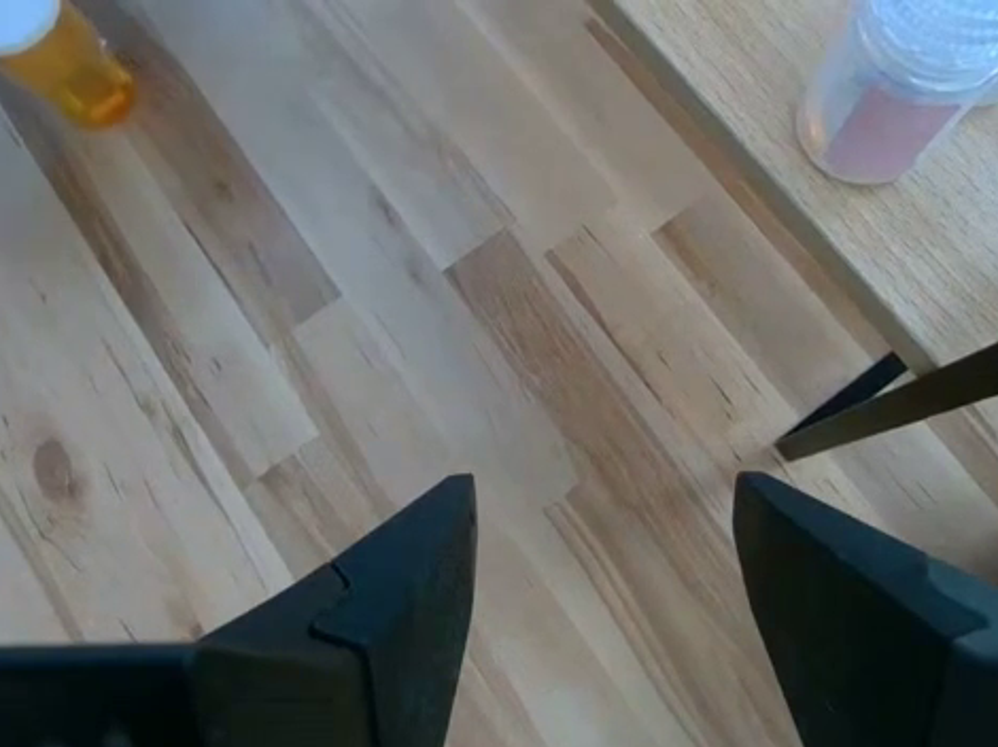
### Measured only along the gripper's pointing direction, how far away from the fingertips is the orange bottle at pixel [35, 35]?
approximately 21.7 cm

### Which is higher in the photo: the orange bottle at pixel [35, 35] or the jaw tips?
the orange bottle at pixel [35, 35]

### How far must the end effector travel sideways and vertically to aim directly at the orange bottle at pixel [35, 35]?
left 22.3 cm and up 9.1 cm

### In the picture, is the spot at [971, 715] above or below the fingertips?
below

